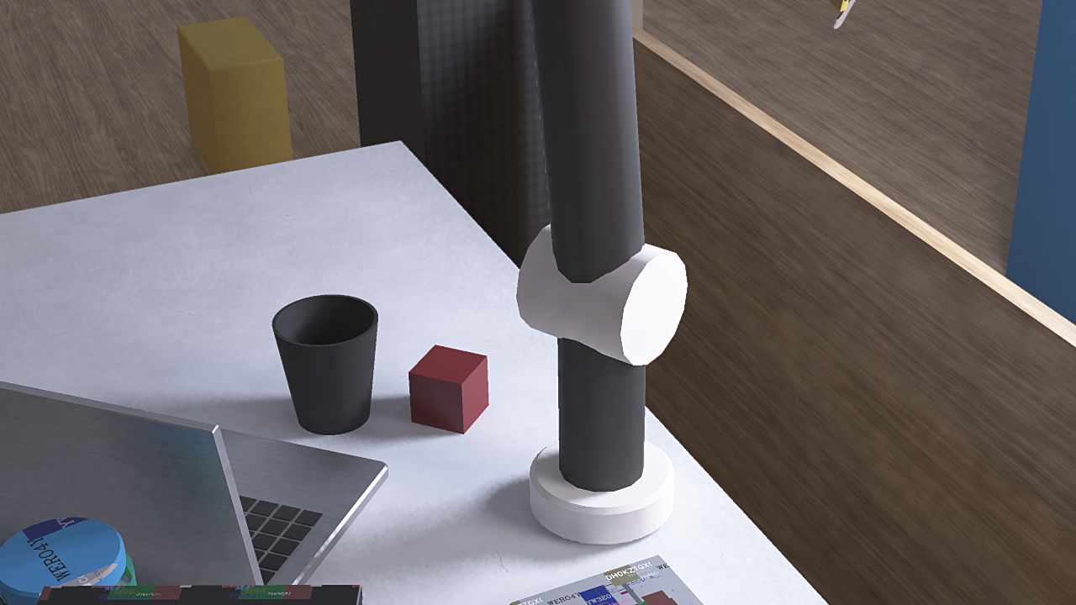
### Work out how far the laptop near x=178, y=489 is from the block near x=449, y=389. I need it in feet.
1.1 ft.

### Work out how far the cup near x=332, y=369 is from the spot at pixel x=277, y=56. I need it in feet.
6.3 ft.

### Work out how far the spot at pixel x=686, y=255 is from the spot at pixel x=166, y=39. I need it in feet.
8.3 ft.

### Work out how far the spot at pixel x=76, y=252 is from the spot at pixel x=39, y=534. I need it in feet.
2.2 ft.

